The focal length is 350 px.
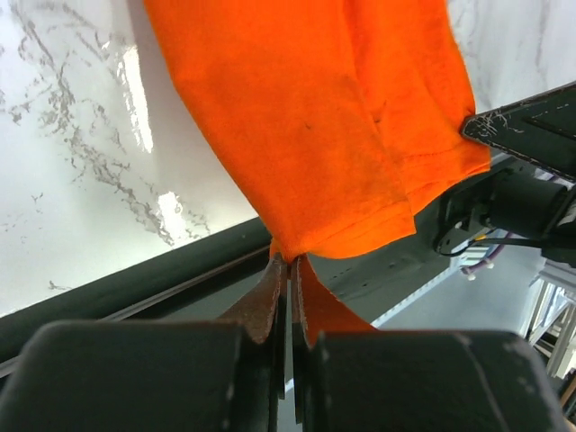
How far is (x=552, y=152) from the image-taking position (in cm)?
22.0

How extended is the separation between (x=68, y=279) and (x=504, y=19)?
0.373m

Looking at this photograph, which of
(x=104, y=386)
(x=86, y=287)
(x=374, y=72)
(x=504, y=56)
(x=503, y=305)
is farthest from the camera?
(x=503, y=305)

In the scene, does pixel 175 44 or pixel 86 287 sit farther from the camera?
pixel 86 287

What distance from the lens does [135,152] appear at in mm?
157

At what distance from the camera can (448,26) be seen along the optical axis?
8.77 inches

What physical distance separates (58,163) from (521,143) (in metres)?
0.259

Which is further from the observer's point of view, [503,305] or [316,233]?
[503,305]

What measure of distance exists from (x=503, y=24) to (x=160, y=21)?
29.9 centimetres

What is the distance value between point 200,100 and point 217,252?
9.0cm

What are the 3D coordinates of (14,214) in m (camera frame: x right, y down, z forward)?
(-0.110, -0.001, 0.137)

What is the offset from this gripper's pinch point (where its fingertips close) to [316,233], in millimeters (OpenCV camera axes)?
(12, -12, 1)

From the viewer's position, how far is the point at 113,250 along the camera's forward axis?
166 mm

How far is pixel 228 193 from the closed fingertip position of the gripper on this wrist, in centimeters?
6.4

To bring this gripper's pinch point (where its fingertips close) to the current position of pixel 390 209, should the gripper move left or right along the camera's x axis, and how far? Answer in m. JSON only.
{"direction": "right", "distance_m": 0.048}

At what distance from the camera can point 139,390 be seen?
30 millimetres

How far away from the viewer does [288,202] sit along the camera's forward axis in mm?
151

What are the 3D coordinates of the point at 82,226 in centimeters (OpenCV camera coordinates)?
(-9.3, 0.4, 15.4)

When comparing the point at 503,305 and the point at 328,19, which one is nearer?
the point at 328,19

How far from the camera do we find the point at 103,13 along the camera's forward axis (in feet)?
0.435

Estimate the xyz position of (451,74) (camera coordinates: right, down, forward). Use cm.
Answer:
(10.4, -9.4, 22.9)

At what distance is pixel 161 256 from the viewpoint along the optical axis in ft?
0.602

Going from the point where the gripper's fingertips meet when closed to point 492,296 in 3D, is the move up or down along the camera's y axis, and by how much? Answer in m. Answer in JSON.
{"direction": "down", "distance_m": 0.103}

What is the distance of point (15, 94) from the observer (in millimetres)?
125

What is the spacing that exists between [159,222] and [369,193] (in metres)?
0.104

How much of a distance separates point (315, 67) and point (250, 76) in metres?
0.037

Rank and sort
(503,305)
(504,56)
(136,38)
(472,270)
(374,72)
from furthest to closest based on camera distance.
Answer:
1. (503,305)
2. (472,270)
3. (504,56)
4. (374,72)
5. (136,38)
